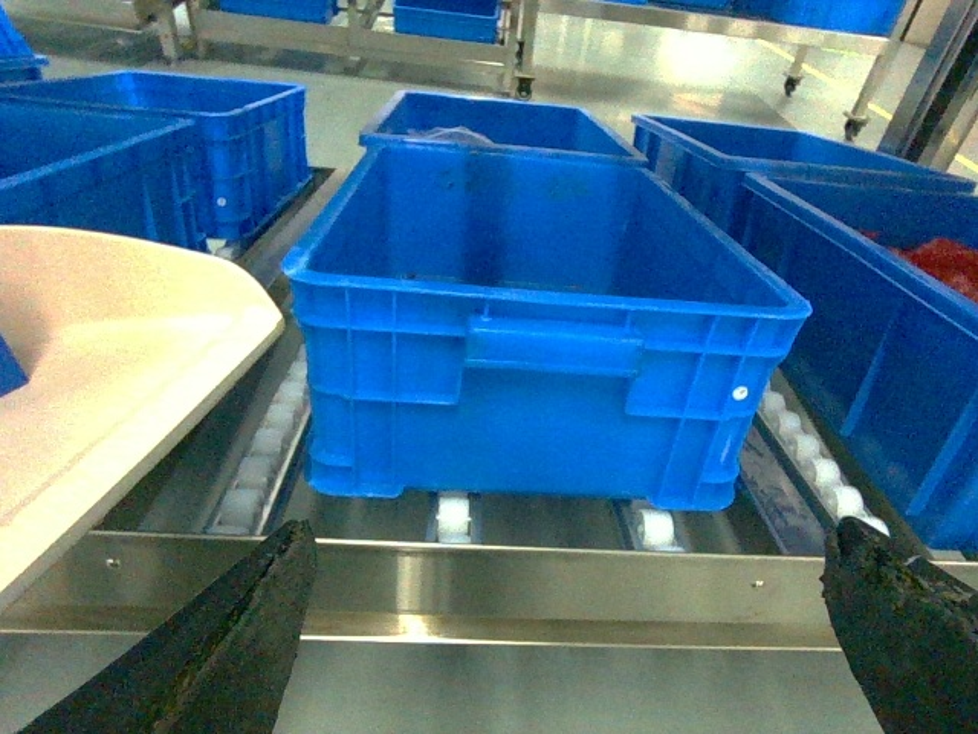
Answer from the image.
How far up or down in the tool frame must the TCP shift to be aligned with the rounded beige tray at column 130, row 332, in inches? down 2.4
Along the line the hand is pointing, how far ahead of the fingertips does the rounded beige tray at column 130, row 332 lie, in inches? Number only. 7.7
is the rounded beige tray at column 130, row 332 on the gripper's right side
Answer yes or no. No.
